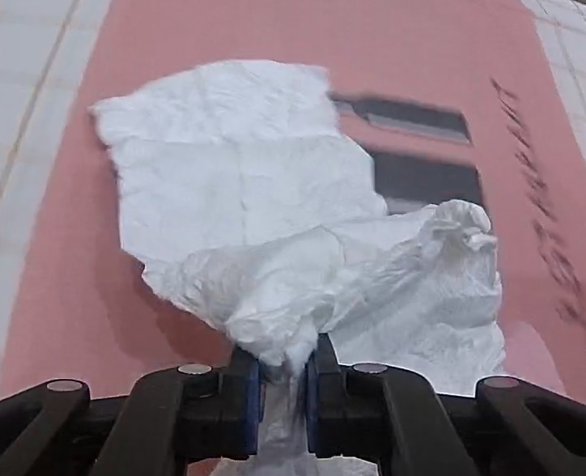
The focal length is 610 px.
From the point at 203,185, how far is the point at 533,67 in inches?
10.54

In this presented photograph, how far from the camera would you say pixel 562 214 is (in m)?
0.31

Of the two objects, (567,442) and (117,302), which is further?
(117,302)

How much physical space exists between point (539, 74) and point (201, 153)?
10.09 inches

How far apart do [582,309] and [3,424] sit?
0.886 feet

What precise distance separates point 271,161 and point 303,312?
0.11m

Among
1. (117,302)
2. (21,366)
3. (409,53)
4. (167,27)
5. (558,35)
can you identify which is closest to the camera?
(21,366)

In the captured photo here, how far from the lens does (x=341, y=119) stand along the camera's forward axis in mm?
306

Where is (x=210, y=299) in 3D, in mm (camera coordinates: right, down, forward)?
(-21, 16, 155)

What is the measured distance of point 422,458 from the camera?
7.5 centimetres

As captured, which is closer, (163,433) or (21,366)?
(163,433)

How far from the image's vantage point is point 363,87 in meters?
0.32

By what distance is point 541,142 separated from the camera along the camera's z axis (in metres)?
0.34

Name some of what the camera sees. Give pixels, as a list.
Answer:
- white crumpled paper (286, 227)

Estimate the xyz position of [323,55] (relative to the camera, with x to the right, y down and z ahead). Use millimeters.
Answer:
(17, -103, 331)

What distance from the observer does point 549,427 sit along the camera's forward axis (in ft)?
0.29

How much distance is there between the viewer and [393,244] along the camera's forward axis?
0.16m

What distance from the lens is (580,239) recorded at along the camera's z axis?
0.991 ft
